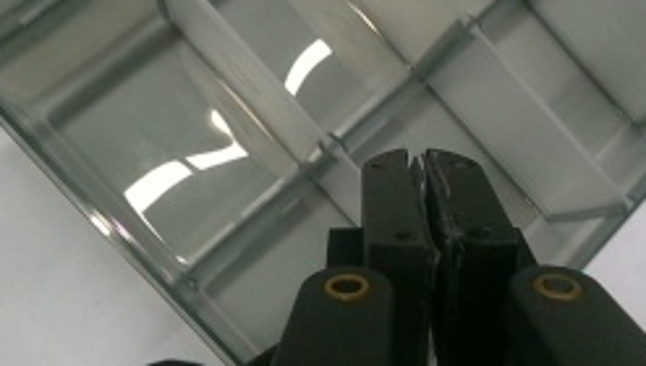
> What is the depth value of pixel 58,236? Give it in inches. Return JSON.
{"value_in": 6.4}
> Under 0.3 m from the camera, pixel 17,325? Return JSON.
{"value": true}
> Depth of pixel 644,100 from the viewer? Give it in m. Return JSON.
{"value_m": 0.181}
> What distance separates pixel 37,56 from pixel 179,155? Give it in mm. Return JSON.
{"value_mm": 48}
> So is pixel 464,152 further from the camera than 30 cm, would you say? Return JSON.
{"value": false}
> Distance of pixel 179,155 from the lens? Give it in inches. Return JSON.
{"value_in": 6.7}
